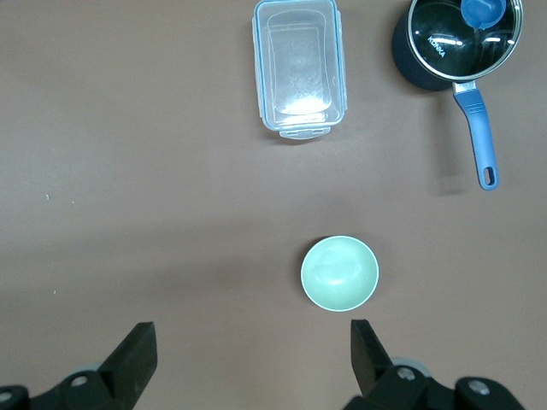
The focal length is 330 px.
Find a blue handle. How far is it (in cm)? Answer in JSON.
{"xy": [470, 102], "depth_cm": 51.9}
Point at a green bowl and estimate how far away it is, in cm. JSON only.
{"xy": [340, 271], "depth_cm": 61.9}
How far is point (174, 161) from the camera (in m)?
0.602
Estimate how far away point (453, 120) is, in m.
0.591
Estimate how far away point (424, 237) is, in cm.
61.4
